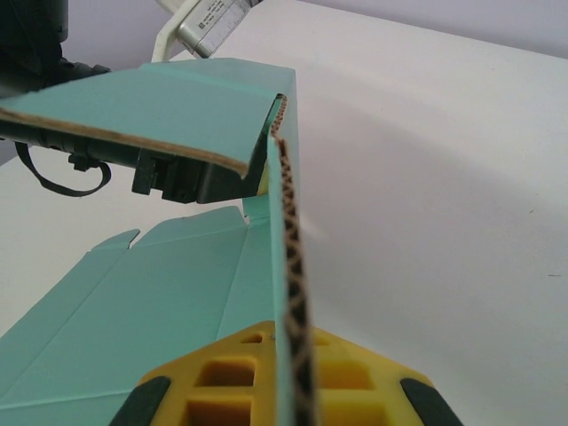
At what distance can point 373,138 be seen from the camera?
1.279 feet

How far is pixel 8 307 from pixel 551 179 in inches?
21.48

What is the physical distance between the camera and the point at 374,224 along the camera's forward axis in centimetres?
32.1

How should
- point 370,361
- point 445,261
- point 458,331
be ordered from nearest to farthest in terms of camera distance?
1. point 370,361
2. point 458,331
3. point 445,261

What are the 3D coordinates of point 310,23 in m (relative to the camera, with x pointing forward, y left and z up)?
(0.590, -0.041, 0.324)

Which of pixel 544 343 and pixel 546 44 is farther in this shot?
pixel 546 44

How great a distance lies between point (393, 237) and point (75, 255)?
1.107 feet

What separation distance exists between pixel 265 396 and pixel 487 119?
1.322 ft

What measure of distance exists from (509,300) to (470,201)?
96 mm

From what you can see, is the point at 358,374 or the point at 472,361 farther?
the point at 472,361

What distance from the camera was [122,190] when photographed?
43.0 cm

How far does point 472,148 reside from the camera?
0.350 m

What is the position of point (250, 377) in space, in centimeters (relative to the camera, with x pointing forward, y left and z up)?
(7.3, 0.7, -3.5)

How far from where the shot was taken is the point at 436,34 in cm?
48.7

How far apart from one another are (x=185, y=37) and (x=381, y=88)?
29.5 centimetres

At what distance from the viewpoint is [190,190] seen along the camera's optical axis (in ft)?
0.681

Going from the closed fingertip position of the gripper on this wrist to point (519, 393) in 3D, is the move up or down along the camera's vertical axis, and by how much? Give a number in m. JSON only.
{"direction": "down", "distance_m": 0.081}

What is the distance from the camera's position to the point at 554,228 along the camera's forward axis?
0.281 metres

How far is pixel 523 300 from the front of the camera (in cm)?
25.3

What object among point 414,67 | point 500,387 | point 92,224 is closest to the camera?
point 500,387

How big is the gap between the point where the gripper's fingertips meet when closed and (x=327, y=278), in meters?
0.209

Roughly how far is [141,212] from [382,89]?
0.332m

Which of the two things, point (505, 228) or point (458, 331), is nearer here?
point (458, 331)

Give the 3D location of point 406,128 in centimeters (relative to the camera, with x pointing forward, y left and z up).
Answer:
(38.8, -13.6, 9.5)

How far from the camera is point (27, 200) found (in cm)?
46.3

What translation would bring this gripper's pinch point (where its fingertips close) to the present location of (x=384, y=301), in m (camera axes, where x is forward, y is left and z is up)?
(0.182, -0.078, -0.035)

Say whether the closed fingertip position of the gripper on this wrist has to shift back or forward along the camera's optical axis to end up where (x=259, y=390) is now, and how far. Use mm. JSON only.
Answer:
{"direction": "back", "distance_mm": 33}
